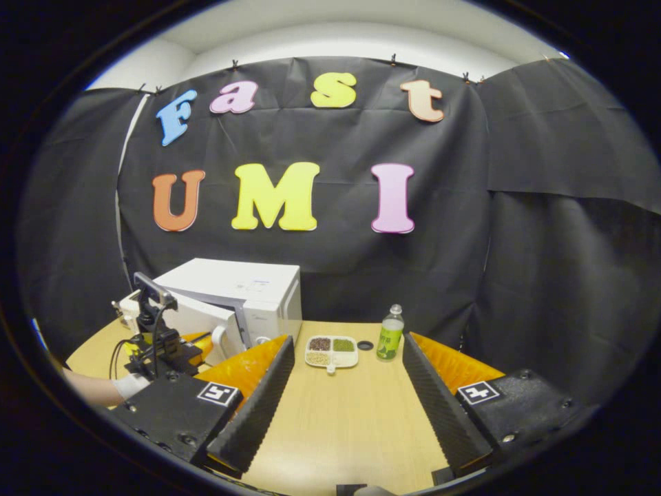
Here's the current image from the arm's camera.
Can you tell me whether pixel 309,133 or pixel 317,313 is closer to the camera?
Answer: pixel 309,133
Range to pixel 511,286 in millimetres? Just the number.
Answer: 582
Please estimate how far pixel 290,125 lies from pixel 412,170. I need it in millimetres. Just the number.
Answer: 525
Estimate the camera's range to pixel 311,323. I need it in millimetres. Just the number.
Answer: 797
